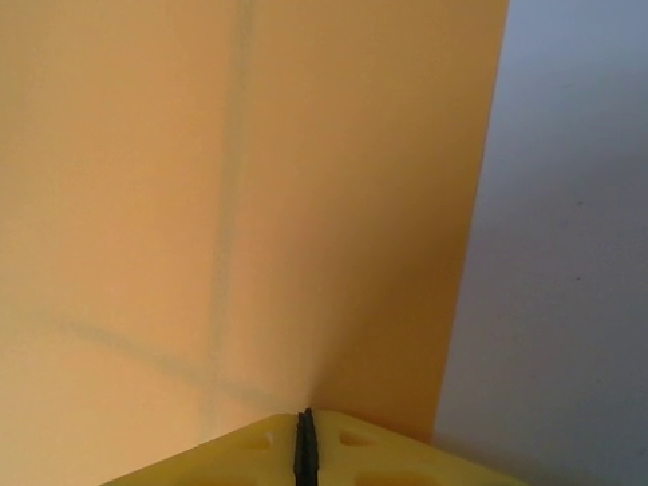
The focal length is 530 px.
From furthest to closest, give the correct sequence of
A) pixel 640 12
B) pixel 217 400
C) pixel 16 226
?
1. pixel 16 226
2. pixel 217 400
3. pixel 640 12

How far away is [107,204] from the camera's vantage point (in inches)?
4.36

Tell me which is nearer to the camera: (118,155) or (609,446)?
(609,446)

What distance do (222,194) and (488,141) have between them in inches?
1.85

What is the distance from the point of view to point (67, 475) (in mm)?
129

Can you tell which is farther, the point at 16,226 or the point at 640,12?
the point at 16,226

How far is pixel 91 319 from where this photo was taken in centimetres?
11.8

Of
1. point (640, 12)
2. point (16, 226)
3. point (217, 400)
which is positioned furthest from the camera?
point (16, 226)

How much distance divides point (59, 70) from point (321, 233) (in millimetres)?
72

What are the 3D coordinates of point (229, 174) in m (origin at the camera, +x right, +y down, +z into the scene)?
(-0.017, -0.012, 0.096)

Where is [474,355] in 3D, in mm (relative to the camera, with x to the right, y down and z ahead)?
(22, 17, 80)

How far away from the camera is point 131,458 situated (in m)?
0.118

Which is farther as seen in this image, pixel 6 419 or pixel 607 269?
pixel 6 419

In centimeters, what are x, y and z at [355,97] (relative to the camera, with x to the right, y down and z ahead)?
(0.5, -2.3, 8.3)

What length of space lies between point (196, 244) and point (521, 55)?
6.4cm

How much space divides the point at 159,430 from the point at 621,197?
0.097m

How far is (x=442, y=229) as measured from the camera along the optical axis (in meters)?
0.080

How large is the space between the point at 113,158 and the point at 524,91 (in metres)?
0.080

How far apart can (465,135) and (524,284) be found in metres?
0.023

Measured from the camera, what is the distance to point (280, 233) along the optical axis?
92 millimetres

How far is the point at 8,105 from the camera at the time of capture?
12.2 cm

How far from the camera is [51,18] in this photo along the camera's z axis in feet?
0.366

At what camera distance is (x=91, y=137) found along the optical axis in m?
0.110
